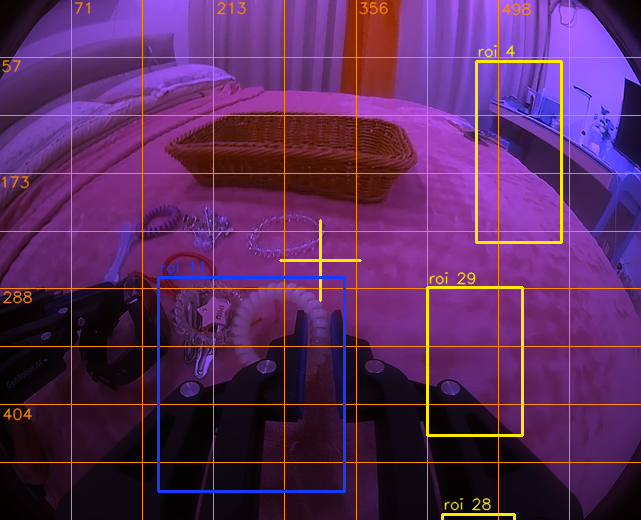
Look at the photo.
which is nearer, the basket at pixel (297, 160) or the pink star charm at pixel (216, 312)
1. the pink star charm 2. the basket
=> 1
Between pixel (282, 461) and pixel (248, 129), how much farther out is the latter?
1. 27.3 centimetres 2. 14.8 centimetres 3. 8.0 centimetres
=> 1
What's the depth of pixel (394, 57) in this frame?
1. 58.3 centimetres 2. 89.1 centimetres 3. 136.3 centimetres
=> 3
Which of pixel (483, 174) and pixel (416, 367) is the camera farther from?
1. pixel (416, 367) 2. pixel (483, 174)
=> 2
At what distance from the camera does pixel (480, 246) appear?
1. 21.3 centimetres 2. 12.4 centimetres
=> 1
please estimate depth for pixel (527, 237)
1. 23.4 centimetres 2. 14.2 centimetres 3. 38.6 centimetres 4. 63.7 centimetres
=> 1
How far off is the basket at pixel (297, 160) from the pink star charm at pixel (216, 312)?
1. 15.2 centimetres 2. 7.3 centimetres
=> 1
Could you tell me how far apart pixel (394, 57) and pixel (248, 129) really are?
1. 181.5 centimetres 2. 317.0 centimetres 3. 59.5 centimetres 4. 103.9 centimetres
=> 1
